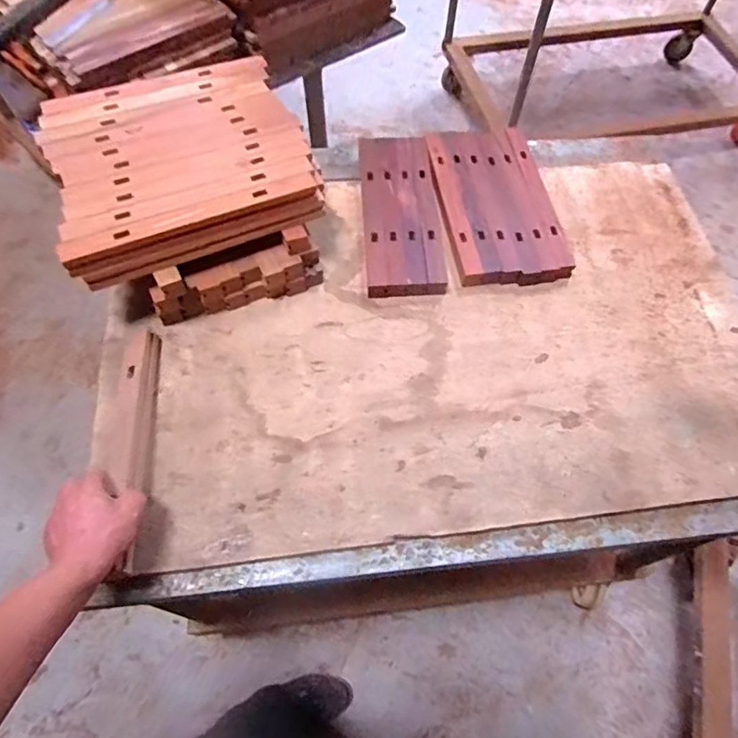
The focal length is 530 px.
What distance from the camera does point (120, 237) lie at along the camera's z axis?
0.655 m

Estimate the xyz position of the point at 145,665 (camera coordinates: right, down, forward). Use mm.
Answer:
(-499, 665, 1170)

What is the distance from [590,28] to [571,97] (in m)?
0.491

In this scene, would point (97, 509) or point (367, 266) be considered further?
point (367, 266)

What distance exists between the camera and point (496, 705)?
1.144 m

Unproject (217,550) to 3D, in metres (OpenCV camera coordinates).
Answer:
(-0.180, 0.217, 0.627)

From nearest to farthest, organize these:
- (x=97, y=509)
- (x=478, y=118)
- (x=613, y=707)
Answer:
(x=97, y=509) → (x=613, y=707) → (x=478, y=118)

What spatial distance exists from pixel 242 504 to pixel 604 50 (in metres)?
2.401

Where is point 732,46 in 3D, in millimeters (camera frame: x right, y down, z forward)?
(1397, -1237, 2039)

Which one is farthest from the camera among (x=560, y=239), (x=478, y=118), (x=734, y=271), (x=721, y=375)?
(x=478, y=118)

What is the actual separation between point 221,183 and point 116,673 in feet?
3.572

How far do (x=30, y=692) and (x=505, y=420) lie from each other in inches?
47.43

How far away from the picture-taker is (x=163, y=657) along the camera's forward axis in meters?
1.179

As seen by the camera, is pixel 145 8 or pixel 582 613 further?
pixel 582 613

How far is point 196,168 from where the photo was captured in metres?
0.728

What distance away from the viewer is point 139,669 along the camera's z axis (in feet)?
3.829

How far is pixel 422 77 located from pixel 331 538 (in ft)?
6.720

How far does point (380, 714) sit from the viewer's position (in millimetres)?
1142

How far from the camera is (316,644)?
1.192 m

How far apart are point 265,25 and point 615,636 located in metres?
1.479

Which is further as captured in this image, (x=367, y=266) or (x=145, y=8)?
(x=145, y=8)

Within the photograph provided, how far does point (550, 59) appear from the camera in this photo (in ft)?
7.194

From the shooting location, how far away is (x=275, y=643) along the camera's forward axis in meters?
1.174
